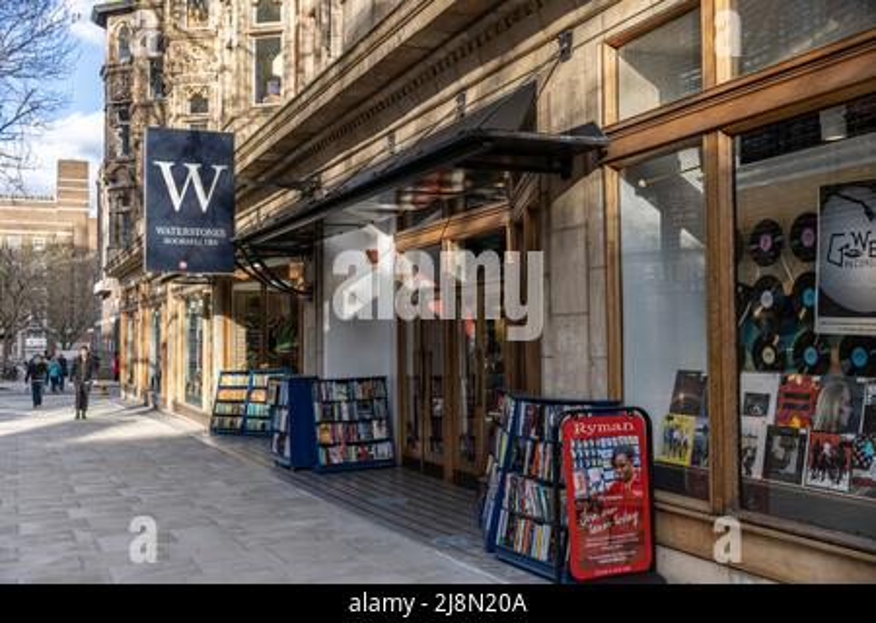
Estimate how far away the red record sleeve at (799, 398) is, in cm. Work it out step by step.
Edge pixels: (800, 374), (792, 427)
True span ≈ 33.1 cm
Apparent span = sqrt((800 - 792)^2 + (427 - 374)^2) = 54 px
Focal length ≈ 900 px
Distance from the camera = focal length * true span / apparent span = 900 * 33.1 / 54 = 551.7 cm
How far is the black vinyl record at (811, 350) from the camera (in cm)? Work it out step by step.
Edge pixels: (811, 330), (811, 374)
True span ≈ 26.6 cm
Apparent span = 374 - 330 = 44 px
Distance from the camera = focal length * true span / apparent span = 900 * 26.6 / 44 = 544.1 cm
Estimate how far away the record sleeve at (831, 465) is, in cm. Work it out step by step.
Edge pixels: (828, 432), (828, 489)
True span ≈ 33.3 cm
Apparent span = 489 - 432 = 57 px
Distance from the camera = focal length * true span / apparent span = 900 * 33.3 / 57 = 525.8 cm
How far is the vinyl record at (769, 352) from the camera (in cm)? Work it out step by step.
Edge pixels: (768, 333), (768, 371)
True span ≈ 24.3 cm
Apparent span = 371 - 333 = 38 px
Distance from the camera = focal length * true span / apparent span = 900 * 24.3 / 38 = 575.5 cm
